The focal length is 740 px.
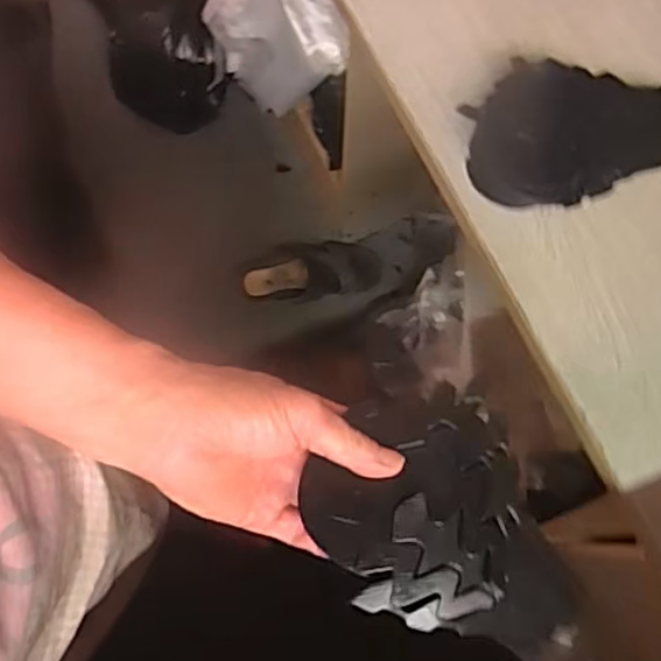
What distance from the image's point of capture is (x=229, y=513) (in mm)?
381

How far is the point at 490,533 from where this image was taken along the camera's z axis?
0.372 metres

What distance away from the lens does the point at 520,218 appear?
60.0 centimetres

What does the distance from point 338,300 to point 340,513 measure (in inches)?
37.55

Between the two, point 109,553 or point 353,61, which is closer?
point 109,553

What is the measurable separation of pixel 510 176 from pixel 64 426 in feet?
1.246

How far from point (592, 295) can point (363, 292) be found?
770 millimetres

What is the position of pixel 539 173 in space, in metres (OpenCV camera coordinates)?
(0.156, -0.118, 0.560)

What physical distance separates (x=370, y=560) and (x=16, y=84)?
49.44 inches

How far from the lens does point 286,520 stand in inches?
15.79

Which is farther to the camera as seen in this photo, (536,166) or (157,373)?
(536,166)

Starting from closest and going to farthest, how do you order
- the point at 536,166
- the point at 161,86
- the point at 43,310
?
the point at 43,310 < the point at 536,166 < the point at 161,86

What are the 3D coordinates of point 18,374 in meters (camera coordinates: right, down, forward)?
(-0.143, 0.020, 0.332)

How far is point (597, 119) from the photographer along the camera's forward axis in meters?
0.562

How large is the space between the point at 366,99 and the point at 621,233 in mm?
597

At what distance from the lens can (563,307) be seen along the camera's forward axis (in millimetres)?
586

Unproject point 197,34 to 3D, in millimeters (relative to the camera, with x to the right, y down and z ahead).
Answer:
(-213, -474, 1183)

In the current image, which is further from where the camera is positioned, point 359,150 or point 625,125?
point 359,150

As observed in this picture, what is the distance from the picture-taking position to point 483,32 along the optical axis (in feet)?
2.125

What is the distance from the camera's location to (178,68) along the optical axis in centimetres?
126.1

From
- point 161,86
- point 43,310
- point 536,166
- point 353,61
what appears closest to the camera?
point 43,310

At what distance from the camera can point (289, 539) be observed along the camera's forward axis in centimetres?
40.0

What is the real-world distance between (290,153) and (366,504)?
1.125m
